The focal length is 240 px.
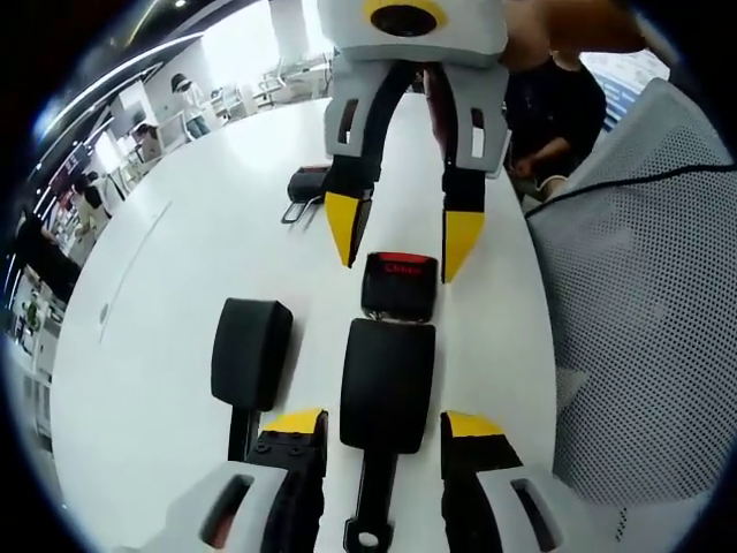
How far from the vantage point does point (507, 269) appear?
18.7 centimetres

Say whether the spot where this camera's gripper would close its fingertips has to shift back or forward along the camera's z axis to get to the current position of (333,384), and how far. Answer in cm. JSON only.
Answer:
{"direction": "forward", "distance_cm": 3.7}

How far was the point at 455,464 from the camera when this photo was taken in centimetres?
6.1

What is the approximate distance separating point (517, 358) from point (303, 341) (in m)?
0.156

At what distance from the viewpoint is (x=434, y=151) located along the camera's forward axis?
0.931 ft

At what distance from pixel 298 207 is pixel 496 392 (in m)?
0.249

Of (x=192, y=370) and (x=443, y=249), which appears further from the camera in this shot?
(x=192, y=370)

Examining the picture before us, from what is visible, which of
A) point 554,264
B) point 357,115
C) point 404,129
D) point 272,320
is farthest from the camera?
point 404,129

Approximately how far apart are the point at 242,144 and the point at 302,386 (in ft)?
1.617

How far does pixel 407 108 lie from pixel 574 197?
38.5cm

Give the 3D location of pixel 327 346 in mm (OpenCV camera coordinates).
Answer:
(-36, 36, 166)

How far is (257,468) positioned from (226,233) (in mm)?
261

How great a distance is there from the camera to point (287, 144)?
333mm

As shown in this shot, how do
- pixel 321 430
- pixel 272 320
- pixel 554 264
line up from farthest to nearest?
pixel 554 264
pixel 272 320
pixel 321 430

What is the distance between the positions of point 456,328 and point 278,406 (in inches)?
5.39

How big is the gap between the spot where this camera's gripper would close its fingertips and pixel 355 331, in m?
0.047

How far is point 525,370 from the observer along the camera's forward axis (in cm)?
14.5

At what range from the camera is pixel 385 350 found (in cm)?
13.0

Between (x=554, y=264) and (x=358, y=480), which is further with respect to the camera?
(x=554, y=264)

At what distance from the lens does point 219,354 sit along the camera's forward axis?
138mm

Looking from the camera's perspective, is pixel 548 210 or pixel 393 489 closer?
pixel 393 489

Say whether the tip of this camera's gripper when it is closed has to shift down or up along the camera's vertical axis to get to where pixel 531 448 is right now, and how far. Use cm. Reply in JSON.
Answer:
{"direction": "down", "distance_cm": 4.7}

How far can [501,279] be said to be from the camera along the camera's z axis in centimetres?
18.2

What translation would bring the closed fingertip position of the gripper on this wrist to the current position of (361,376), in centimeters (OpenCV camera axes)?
(-1.3, -1.5, 1.0)

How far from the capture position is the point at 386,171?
26.2 cm

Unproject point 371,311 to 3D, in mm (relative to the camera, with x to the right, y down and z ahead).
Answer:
(-5, 11, 162)

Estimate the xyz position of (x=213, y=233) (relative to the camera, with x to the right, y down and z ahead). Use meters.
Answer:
(-0.199, -0.074, 0.238)
